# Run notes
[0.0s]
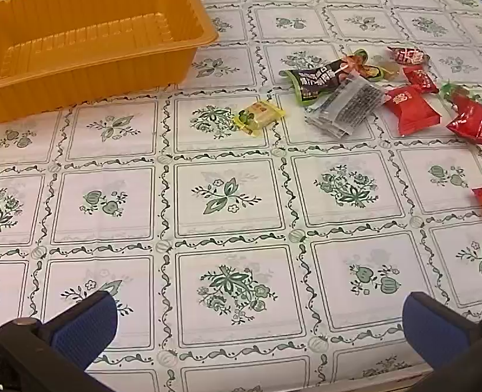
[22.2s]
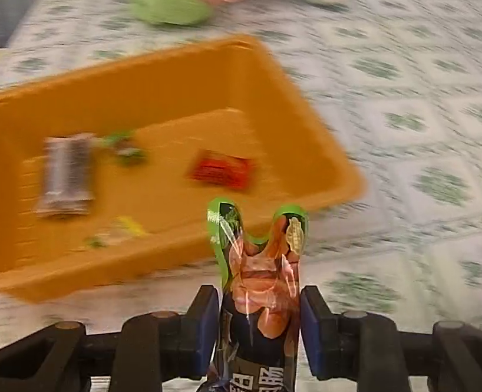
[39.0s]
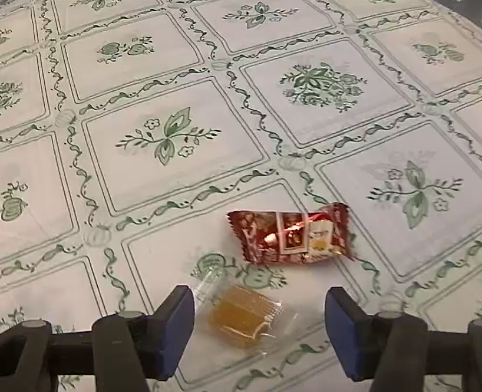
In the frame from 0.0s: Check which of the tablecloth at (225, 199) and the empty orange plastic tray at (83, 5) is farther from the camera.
The empty orange plastic tray.

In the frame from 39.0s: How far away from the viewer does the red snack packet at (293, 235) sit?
The red snack packet at (293, 235) sits about 7.0 inches away.

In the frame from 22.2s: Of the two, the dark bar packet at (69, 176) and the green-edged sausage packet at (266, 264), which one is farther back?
The more distant is the dark bar packet.

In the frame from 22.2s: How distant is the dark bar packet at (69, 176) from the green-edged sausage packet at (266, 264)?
Roughly 9.6 inches in a straight line.

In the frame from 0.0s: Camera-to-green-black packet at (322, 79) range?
That's 16.8 inches.

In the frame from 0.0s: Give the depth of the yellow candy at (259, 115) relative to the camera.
About 15.8 inches from the camera.

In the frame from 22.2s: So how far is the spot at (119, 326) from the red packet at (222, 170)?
Best guess: 5.7 inches.

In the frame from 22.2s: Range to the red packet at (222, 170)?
About 13.6 inches from the camera.

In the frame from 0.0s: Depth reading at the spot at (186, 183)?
Depth: 14.3 inches.

